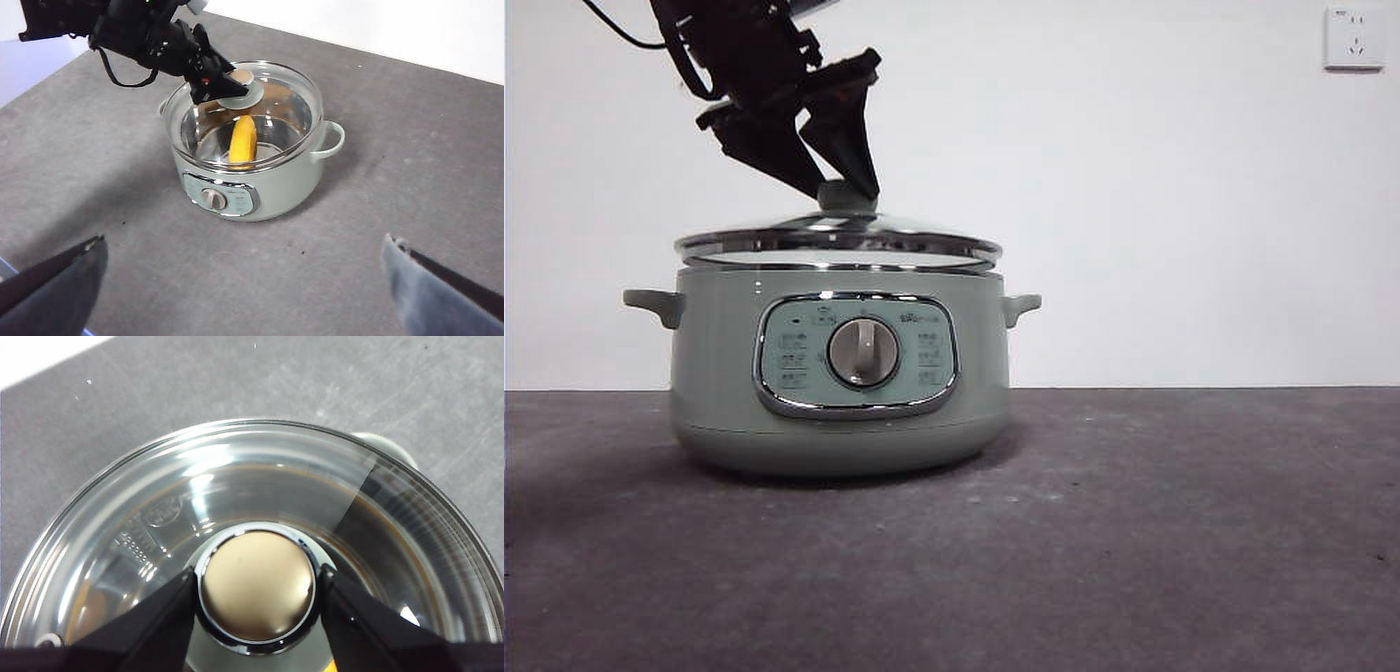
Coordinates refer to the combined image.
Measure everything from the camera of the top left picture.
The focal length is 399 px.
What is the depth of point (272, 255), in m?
0.599
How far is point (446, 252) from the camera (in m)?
0.574
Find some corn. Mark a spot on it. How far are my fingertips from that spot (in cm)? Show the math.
Where the fingertips would meet: pixel (252, 247), depth ~ 13.4 cm
Corn: pixel (243, 140), depth ~ 63.6 cm
Forward = object depth - fingertip depth = 63.6 - 13.4 = 50.2 cm
Right of the fingertips ~ -1.5 cm
Down from the fingertips ~ -7.3 cm
Total distance = sqrt(forward**2 + right**2 + down**2) = sqrt(50.2**2 + (-1.5)**2 + (-7.3)**2) = 50.8 cm
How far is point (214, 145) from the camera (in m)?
0.690
